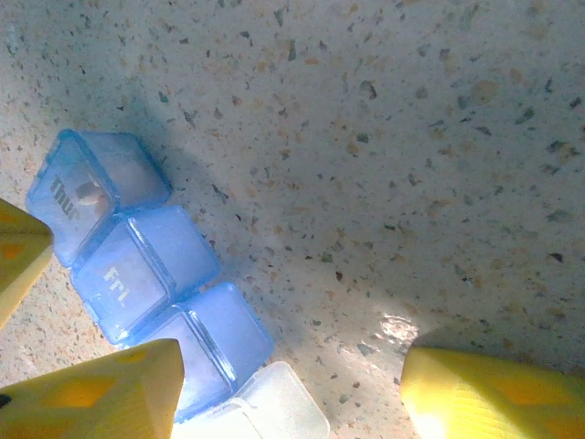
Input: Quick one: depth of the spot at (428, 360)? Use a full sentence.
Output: The spot at (428, 360) has a depth from the camera of 3.3 in.
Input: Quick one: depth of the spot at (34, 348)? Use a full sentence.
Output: The spot at (34, 348) has a depth from the camera of 7.3 in.
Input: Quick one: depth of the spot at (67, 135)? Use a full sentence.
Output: The spot at (67, 135) has a depth from the camera of 3.8 in.
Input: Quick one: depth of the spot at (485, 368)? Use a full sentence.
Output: The spot at (485, 368) has a depth from the camera of 2.8 in.
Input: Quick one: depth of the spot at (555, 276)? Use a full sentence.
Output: The spot at (555, 276) has a depth from the camera of 2.8 in.
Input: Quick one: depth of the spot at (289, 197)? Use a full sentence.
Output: The spot at (289, 197) has a depth from the camera of 3.8 in.
